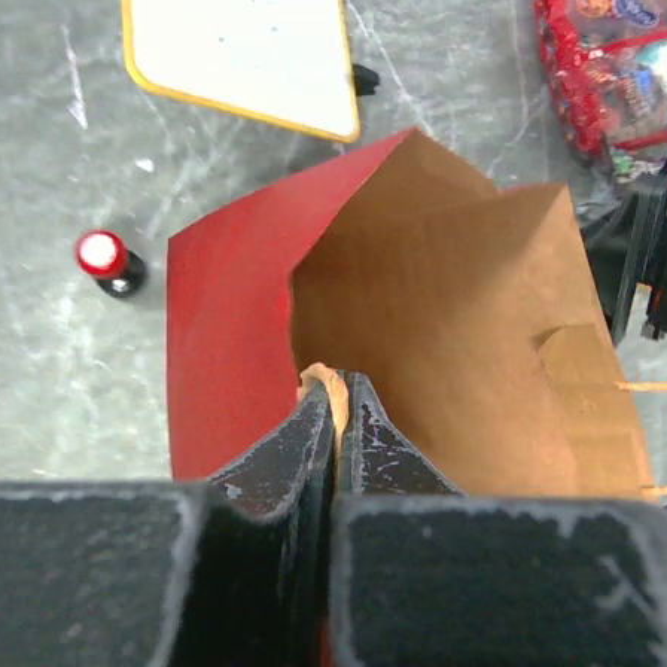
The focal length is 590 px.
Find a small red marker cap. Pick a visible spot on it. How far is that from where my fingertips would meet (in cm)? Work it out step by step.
Where the fingertips would meet: at (377, 387), depth ~ 14.9 cm
Small red marker cap: at (100, 250), depth ~ 43.2 cm
Ahead = object depth - fingertip depth = 43.2 - 14.9 = 28.3 cm
Right of the fingertips ~ -20.4 cm
Down from the fingertips ~ -6.6 cm
Straight-line distance = sqrt(ahead**2 + right**2 + down**2) = sqrt(28.3**2 + (-20.4)**2 + (-6.6)**2) = 35.5 cm
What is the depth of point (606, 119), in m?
0.56
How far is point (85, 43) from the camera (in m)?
0.54
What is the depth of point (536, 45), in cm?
62.1
